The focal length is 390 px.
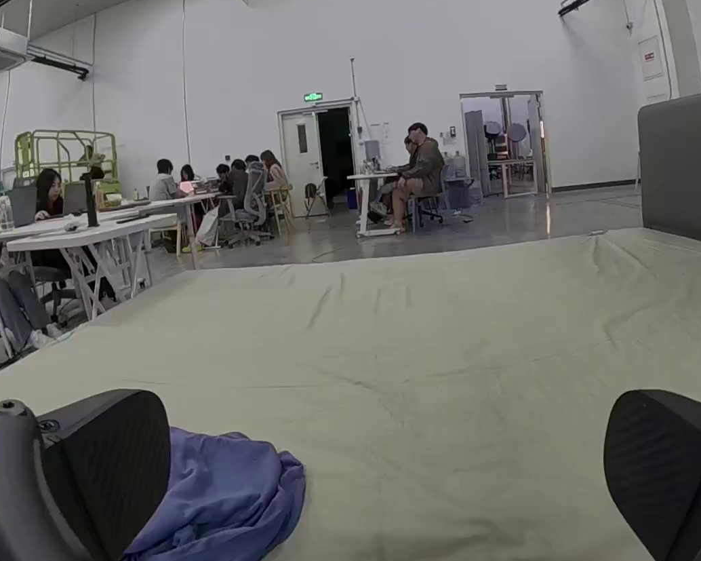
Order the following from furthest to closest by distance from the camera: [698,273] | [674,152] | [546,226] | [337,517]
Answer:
1. [546,226]
2. [674,152]
3. [698,273]
4. [337,517]

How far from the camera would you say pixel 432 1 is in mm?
5892

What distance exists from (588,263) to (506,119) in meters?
6.776

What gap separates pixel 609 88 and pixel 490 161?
3139 millimetres

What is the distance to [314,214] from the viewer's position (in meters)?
7.207

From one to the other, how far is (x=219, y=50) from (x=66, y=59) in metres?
4.161

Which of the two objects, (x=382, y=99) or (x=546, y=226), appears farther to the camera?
(x=382, y=99)

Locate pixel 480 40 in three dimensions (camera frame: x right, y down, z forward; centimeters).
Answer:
(245.7, -450.2, 605.8)

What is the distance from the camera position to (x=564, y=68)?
605.2 centimetres

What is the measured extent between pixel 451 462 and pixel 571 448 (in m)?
0.146

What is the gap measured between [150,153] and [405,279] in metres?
7.683

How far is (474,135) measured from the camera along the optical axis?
6.678m

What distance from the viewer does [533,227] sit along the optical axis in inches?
164.48

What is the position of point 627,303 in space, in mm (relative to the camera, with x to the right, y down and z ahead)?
(605, 78, 715)

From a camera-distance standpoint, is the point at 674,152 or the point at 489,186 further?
the point at 489,186

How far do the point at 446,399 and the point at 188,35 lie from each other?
840.0 centimetres

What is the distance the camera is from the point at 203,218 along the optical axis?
5057 mm

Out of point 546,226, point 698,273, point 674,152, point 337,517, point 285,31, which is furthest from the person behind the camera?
point 285,31

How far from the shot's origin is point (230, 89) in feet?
21.709

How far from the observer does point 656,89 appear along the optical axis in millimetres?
5369

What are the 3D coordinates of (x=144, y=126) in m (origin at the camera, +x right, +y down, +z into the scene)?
(-4.350, -2.972, 6.879)

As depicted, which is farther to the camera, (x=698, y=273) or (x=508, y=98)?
(x=508, y=98)

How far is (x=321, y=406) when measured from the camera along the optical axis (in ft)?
1.916
